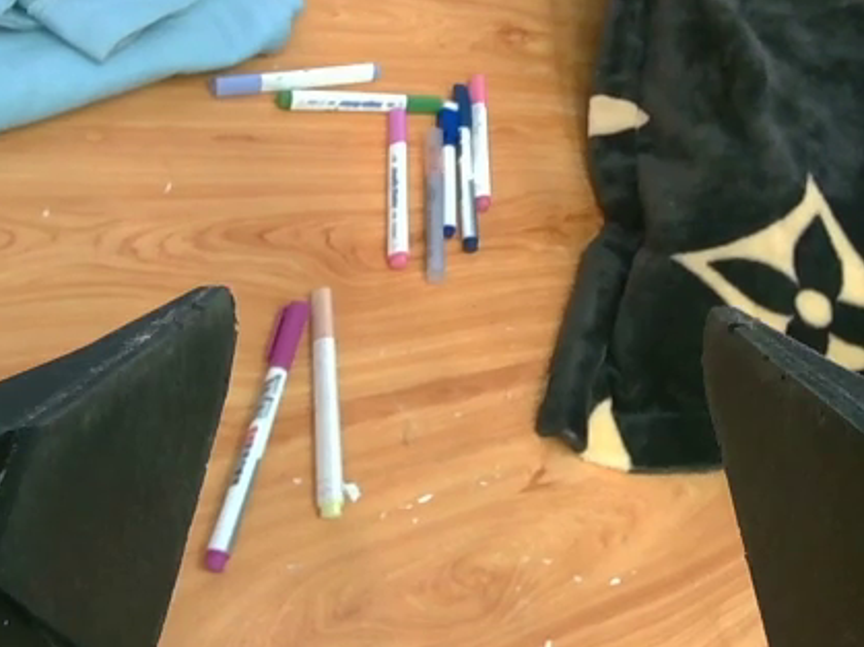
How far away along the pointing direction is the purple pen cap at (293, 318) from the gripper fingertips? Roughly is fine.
15 cm
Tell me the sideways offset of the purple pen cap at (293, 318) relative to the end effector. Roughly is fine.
10 cm left
